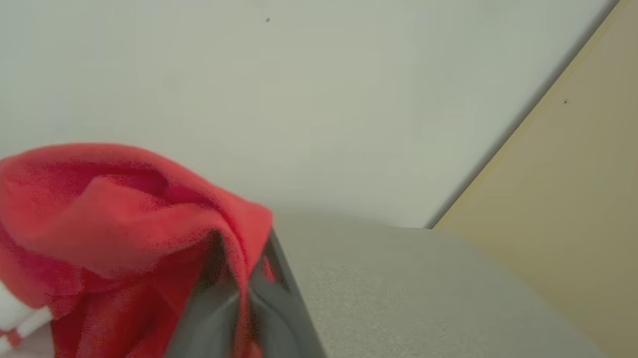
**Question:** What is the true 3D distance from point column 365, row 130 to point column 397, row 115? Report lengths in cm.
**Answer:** 6.1 centimeters

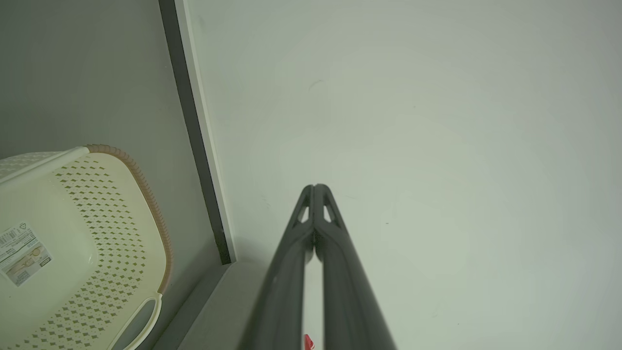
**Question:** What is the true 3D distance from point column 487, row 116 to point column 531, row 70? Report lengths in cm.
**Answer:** 7.6 centimeters

